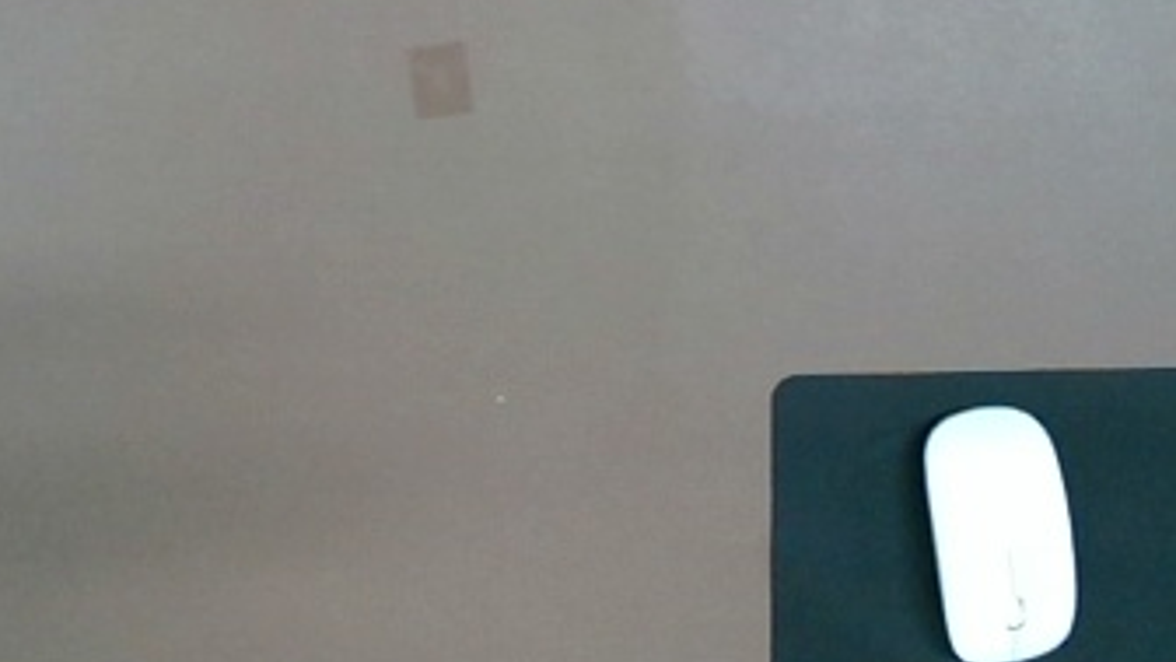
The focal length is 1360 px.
(1) Give your best guess for how wide the mouse is. Give it in inches. No need to be exact. Leave out the unit.
Solution: 2
(2) How long is the mouse in reality in inches? No need to be exact. Leave out the unit.
Solution: 4
